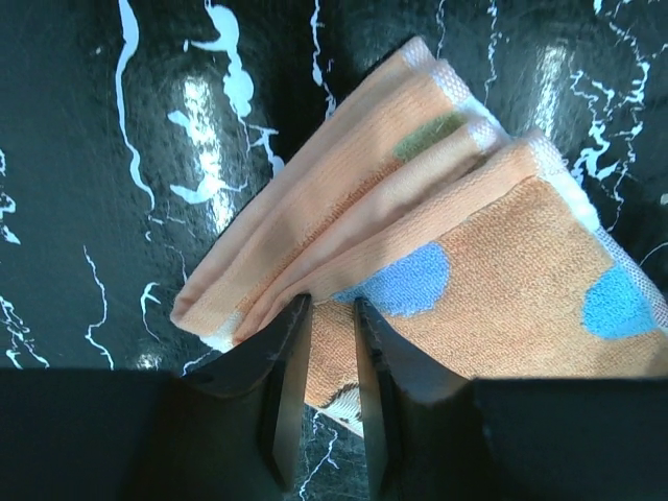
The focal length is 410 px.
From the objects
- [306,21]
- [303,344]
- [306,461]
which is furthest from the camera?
[306,461]

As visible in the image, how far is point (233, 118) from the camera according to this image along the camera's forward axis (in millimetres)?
121

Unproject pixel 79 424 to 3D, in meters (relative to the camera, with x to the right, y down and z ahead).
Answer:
(-0.020, 0.013, 0.031)

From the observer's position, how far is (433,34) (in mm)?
113

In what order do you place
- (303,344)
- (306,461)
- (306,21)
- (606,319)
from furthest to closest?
(306,461) → (606,319) → (303,344) → (306,21)

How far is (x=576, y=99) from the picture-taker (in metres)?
0.125

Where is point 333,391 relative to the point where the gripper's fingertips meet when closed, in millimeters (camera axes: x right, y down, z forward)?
(1, 35, 10)

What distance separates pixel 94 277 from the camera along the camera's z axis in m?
0.145

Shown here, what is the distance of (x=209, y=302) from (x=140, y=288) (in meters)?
0.029

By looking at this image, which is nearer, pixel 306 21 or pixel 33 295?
pixel 306 21

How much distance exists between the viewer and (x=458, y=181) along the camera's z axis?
12.4cm

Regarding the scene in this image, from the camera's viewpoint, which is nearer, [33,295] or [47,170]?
[47,170]

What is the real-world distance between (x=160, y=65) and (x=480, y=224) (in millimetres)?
107

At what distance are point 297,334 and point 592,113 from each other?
0.115 metres

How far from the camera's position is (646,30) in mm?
116

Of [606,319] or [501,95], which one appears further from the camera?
[606,319]

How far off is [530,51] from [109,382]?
0.434ft

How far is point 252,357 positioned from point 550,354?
0.126 meters

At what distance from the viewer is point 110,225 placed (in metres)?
0.136

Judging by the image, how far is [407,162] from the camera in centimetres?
12.4

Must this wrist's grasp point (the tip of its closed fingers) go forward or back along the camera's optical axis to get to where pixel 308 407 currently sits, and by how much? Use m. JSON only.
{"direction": "forward", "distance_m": 0.039}

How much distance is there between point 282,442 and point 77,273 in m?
0.104

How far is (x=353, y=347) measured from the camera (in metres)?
0.153

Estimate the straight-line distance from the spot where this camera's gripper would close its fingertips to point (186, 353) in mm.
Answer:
66

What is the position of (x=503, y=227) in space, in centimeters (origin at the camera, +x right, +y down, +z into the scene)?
(5.4, -0.9, 13.1)

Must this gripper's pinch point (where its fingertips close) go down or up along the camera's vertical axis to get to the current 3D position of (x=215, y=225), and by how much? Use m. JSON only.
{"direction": "up", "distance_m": 0.029}

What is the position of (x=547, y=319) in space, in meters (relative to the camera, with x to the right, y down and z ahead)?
(0.079, 0.024, 0.150)
